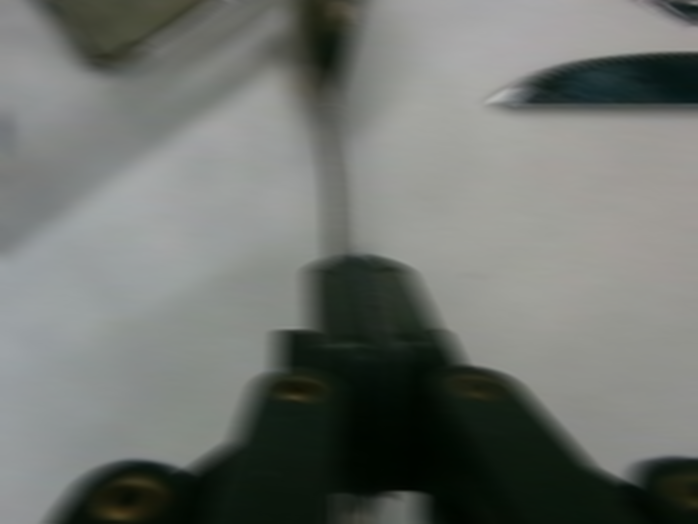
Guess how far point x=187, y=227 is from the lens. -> 12.9 centimetres
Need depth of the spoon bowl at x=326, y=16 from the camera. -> 10.7 centimetres
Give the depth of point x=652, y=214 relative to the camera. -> 13.7 centimetres
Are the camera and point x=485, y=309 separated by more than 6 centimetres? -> yes
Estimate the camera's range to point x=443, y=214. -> 13.4 centimetres
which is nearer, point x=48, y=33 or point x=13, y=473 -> point x=13, y=473
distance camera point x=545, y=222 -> 13.5 centimetres
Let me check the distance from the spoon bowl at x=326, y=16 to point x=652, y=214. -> 9.2 centimetres
